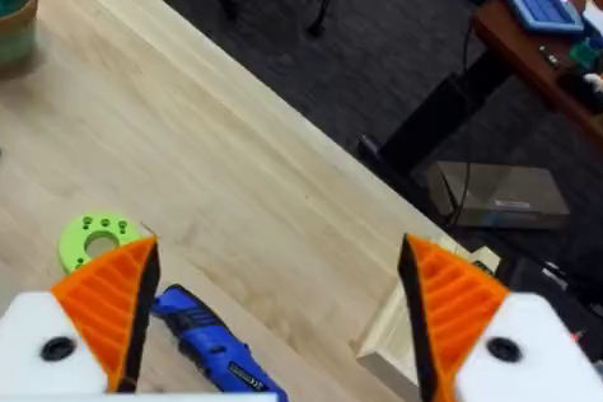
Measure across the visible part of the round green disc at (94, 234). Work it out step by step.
Actual size: about 8.1 cm
Edge pixels: (59, 252), (126, 219)
Size in pixels = sqrt((126 - 59)^2 + (252 - 219)^2) = 75 px
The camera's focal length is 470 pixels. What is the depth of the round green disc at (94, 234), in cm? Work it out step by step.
Depth = focal length * actual size / size in pixels = 470 * 8.1 / 75 = 50.8 cm
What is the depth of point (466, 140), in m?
2.222
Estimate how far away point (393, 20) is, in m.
2.484
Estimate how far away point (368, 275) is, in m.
0.652
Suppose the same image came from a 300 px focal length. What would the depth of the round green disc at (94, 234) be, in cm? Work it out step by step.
Depth = focal length * actual size / size in pixels = 300 * 8.1 / 75 = 32.4 cm
